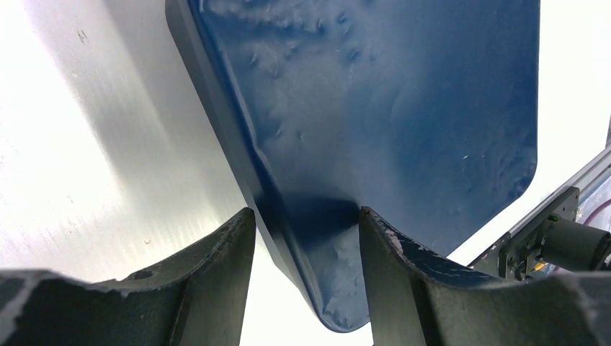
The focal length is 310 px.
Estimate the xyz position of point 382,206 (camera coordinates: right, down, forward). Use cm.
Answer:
(3.4, 1.5, 14.9)

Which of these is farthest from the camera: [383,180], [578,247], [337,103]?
[578,247]

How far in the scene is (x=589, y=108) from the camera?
0.429 metres

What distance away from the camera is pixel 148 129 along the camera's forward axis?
0.145 meters

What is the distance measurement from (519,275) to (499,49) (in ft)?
1.173

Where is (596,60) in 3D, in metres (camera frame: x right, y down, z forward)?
(0.374, -0.149, 0.405)

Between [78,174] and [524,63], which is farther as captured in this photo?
[524,63]

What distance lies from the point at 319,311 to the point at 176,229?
0.084 m

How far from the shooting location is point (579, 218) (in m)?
0.501

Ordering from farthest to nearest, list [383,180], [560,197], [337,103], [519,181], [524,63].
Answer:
1. [560,197]
2. [519,181]
3. [524,63]
4. [383,180]
5. [337,103]

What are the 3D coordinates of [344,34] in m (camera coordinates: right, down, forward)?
(0.013, -0.053, 0.118)

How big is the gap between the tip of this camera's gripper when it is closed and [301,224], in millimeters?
21

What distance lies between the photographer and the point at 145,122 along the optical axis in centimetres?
14.4

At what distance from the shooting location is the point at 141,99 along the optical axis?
0.464ft

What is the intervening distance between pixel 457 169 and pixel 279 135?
0.107 meters

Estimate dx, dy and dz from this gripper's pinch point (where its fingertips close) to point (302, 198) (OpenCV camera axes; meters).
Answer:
(-0.001, -0.009, -0.024)

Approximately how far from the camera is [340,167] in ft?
0.431

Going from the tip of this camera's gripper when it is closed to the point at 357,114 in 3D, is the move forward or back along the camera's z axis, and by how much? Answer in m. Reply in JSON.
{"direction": "back", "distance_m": 0.019}

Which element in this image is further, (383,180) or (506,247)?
(506,247)

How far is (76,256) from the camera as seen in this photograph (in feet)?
0.463

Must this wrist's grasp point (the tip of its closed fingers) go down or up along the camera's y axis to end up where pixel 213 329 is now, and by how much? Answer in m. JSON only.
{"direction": "down", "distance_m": 0.023}

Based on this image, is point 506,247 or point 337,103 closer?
point 337,103

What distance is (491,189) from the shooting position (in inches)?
7.53

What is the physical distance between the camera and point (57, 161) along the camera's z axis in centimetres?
13.0

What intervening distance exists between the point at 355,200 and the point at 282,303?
4.47 inches

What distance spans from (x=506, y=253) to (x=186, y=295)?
0.410 meters

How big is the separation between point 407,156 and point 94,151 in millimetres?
143
